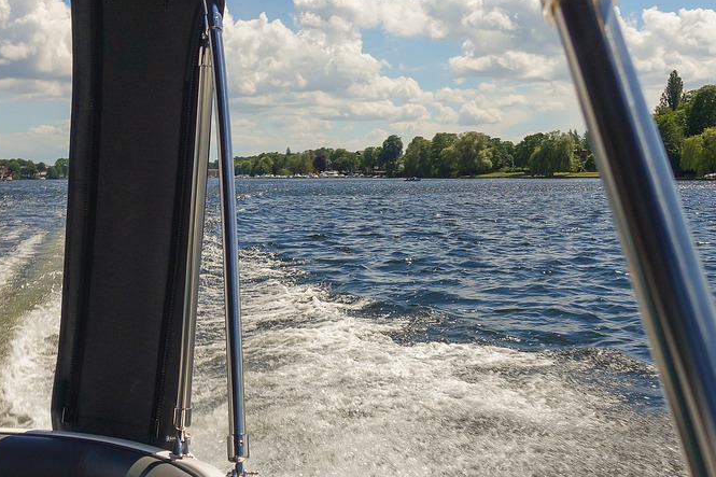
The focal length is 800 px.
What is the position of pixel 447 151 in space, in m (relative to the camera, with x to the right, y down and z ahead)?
(5.22, -5.12, 46.97)

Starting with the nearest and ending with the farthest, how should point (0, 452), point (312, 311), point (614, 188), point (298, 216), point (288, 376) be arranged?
point (614, 188)
point (0, 452)
point (288, 376)
point (312, 311)
point (298, 216)

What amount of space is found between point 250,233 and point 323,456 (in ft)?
34.1

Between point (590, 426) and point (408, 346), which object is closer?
point (590, 426)

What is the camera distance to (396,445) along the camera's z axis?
3.68 meters

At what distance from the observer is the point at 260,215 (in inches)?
705

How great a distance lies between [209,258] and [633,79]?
8.21 m

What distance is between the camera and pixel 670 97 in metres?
66.0

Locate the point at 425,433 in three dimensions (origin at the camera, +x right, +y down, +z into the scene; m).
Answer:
(0.32, 0.93, 3.81)

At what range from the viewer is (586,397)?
4.46 meters

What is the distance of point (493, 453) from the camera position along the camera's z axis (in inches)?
141

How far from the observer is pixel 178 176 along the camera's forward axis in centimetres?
202

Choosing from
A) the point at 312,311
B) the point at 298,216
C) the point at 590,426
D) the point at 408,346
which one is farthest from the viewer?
the point at 298,216

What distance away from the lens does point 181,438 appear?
5.99ft

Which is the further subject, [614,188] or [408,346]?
[408,346]

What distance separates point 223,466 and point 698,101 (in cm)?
5195

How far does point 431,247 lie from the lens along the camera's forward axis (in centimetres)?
1201

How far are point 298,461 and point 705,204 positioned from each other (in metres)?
26.3

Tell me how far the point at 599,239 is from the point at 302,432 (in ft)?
35.6

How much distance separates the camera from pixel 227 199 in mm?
1598

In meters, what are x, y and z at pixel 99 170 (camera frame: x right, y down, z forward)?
(-0.66, -0.17, 2.01)

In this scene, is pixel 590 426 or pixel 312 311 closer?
pixel 590 426

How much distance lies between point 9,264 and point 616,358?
19.2ft
